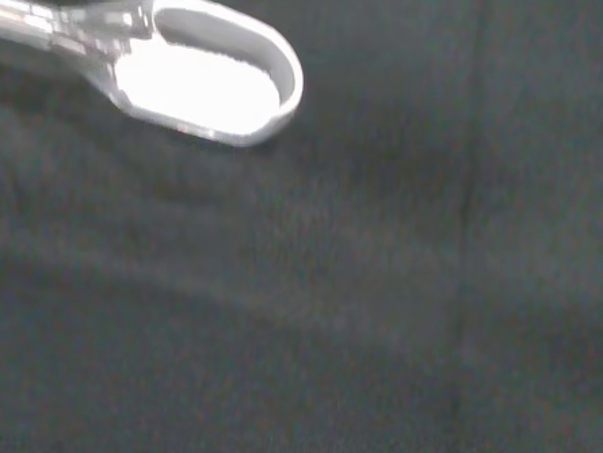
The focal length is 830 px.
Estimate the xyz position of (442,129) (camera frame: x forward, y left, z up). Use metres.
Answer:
(0.257, -0.043, 0.030)

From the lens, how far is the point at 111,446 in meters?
0.187

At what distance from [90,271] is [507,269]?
0.114m

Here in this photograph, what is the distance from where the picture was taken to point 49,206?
21.8 centimetres

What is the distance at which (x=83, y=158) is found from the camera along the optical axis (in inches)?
8.96

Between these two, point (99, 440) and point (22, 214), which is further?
point (22, 214)

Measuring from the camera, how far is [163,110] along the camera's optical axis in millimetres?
238

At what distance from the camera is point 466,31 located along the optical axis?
28.2cm

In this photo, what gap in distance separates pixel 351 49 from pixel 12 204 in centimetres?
11.8

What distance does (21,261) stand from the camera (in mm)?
208

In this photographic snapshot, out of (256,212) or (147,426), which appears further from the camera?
(256,212)

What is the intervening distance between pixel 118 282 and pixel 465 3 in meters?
0.158

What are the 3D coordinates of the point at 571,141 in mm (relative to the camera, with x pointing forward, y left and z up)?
(264, -83, 26)

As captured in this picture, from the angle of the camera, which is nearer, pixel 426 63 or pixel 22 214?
pixel 22 214

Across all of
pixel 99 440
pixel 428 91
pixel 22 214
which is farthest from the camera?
pixel 428 91

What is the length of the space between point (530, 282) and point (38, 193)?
5.37 inches

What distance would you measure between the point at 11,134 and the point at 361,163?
100mm

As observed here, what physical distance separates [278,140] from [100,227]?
0.059 m

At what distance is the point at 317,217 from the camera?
9.12 inches

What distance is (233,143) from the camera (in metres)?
0.240

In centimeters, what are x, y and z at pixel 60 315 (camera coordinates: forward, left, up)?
(20.2, 6.0, -2.2)

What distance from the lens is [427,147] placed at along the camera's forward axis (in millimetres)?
252

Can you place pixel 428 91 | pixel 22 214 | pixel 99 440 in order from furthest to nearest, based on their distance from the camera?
pixel 428 91
pixel 22 214
pixel 99 440
